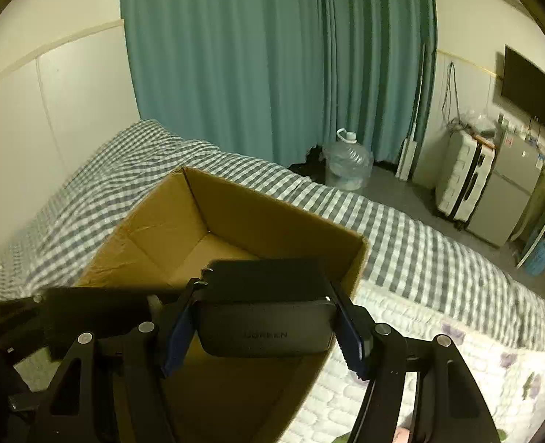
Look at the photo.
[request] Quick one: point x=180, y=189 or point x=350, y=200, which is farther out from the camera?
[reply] Point x=350, y=200.
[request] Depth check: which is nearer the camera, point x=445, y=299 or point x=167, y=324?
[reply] Point x=167, y=324.
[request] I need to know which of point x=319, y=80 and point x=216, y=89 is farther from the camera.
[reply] Point x=319, y=80.
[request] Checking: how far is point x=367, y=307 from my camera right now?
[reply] About 21.7 cm.
